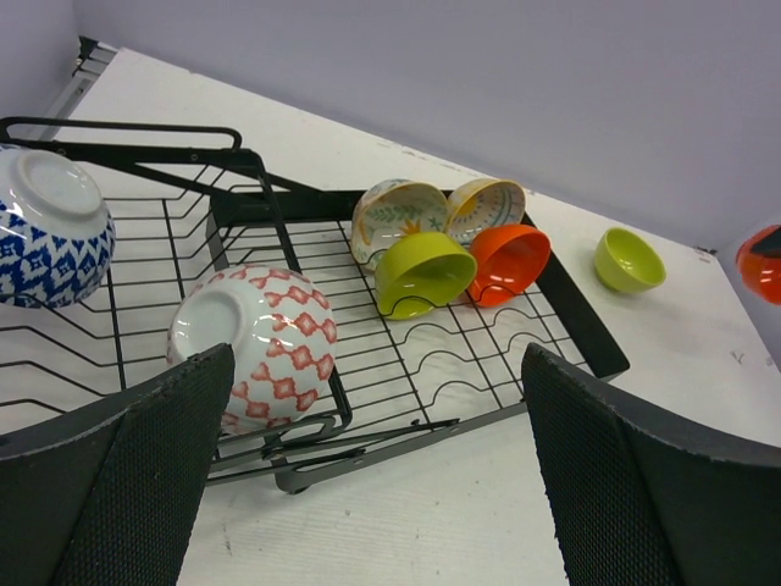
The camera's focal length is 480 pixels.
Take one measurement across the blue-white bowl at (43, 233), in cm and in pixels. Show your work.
Actual size: about 9.6 cm
Edge pixels: (57, 155), (57, 308)
Apparent size = 308 - 155 = 153 px
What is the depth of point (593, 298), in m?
0.704
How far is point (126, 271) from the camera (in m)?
0.440
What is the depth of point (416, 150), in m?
0.754
